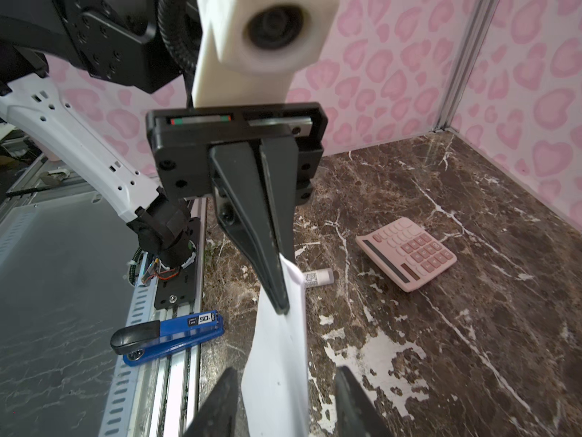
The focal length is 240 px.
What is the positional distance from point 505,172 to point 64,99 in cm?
84.3

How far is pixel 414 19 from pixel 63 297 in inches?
36.78

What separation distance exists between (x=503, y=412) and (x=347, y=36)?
2.271 ft

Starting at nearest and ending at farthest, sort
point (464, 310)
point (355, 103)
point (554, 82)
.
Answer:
point (464, 310) → point (554, 82) → point (355, 103)

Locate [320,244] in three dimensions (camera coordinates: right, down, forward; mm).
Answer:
(58, 49, 492)

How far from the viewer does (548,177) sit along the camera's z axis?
1.739 ft

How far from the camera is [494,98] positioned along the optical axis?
2.008ft

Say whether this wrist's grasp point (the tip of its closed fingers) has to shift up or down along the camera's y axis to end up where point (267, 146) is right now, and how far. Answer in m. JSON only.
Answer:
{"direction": "up", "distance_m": 0.085}

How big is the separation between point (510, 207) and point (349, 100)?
1.435 feet

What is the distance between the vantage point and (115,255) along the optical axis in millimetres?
511

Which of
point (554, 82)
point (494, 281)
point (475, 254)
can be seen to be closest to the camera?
point (494, 281)

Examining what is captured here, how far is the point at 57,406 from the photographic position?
34.2cm

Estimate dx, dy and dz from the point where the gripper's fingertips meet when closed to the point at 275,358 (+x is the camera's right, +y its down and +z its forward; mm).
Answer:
(-3, 8, 16)

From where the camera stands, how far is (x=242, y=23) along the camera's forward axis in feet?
0.25

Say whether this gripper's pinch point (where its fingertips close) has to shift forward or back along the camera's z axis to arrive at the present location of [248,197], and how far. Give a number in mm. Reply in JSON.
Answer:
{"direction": "forward", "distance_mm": 21}

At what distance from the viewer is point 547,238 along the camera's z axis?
1.510 feet

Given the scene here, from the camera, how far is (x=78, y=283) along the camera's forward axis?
1.550ft

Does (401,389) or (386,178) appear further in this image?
(386,178)

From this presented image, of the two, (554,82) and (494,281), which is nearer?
(494,281)

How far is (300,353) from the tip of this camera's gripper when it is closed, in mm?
8

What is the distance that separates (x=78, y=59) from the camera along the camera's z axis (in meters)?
0.19

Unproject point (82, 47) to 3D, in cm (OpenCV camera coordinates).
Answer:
(-15.2, -11.7, 17.5)

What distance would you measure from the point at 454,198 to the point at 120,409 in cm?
69.4

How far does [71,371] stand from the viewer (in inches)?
14.55

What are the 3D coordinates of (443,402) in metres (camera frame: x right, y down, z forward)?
(0.194, 0.219, 0.317)

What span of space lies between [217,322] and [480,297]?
0.42 meters
